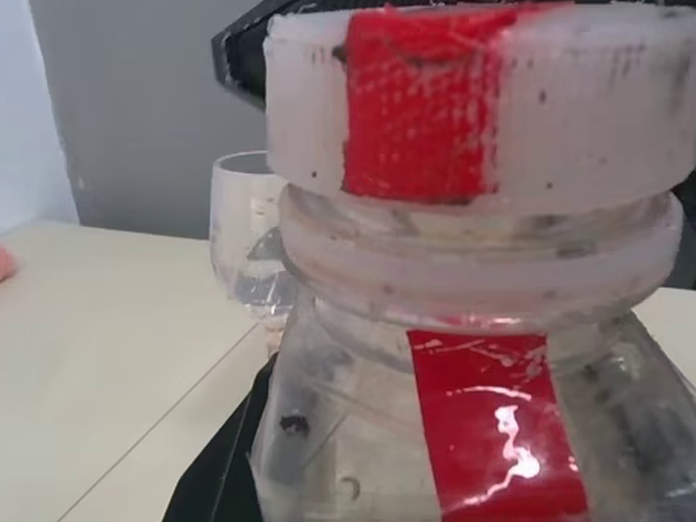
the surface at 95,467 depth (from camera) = 0.36m
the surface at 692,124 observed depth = 0.06m
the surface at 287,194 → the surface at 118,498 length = 0.32m
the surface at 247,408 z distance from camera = 0.07m
